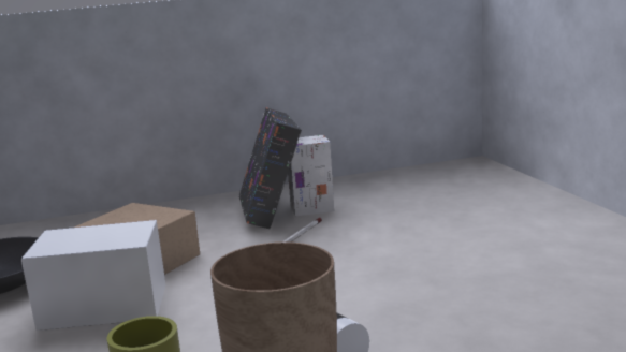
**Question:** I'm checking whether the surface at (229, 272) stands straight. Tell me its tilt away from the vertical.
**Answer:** about 0 deg

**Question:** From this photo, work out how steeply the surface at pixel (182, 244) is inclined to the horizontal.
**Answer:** about 90 deg

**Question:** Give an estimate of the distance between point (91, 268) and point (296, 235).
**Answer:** about 32.1 centimeters

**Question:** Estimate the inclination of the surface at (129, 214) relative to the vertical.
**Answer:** about 90 deg

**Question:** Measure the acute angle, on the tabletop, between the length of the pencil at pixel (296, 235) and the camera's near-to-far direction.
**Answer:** about 30 deg

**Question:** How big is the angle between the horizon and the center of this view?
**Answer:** about 16 deg

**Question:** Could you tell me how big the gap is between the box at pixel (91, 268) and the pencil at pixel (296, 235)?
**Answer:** about 15.5 centimeters

